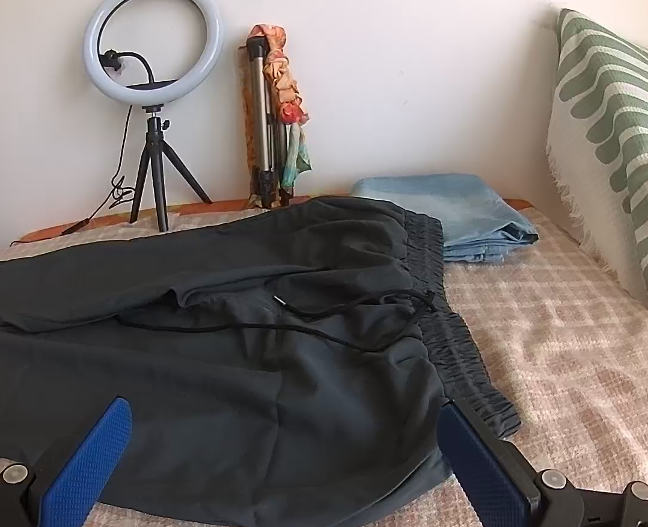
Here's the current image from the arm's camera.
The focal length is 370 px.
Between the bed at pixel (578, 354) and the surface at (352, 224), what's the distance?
The distance of the bed at pixel (578, 354) from the surface at (352, 224) is about 292 mm.
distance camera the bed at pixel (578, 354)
The camera sees the bed at pixel (578, 354) at a depth of 302 mm.
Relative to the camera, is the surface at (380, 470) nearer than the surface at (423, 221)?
Yes.
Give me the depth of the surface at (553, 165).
The distance from the camera to the surface at (553, 165) comes out to 567 mm.
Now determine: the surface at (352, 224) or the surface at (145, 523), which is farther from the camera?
Of the surface at (352, 224) and the surface at (145, 523), the one farther from the camera is the surface at (352, 224).
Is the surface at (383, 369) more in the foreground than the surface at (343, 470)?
No.
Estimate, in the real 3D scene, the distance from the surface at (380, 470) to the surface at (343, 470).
The distance from the surface at (380, 470) to the surface at (343, 470) is 24 mm.
